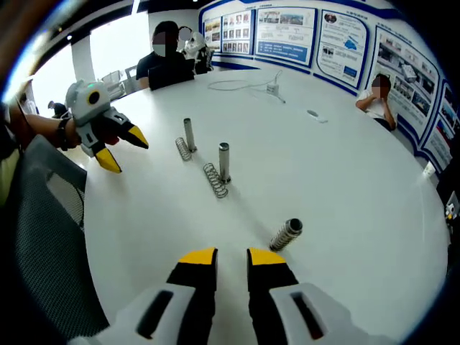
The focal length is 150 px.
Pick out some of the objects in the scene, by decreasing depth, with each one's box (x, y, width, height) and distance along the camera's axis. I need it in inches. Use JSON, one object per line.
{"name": "black laptop", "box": [148, 59, 47, 32], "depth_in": 20.8}
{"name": "white power adapter", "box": [266, 75, 20, 29], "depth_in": 17.1}
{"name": "metal spring", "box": [175, 137, 17, 25], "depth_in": 9.5}
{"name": "metal pin", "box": [183, 118, 14, 34], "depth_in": 7.9}
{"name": "metal pin", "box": [219, 142, 12, 42], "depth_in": 7.6}
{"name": "metal spring", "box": [203, 163, 26, 35], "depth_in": 7.5}
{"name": "metal spring", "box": [270, 218, 33, 34], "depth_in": 3.9}

